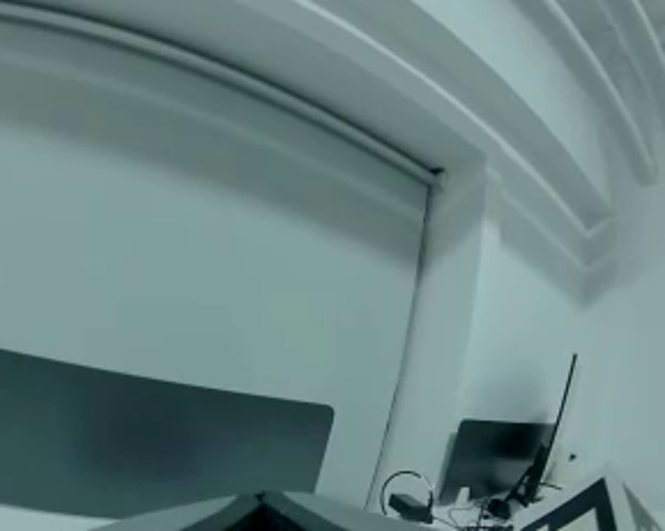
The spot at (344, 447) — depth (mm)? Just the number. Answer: 954
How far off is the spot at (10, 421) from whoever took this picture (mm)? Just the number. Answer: 327
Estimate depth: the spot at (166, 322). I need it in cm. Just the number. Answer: 72.6
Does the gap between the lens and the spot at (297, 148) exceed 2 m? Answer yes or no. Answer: no
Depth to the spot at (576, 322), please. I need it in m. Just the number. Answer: 1.566
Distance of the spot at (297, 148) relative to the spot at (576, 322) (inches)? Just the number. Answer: 60.3
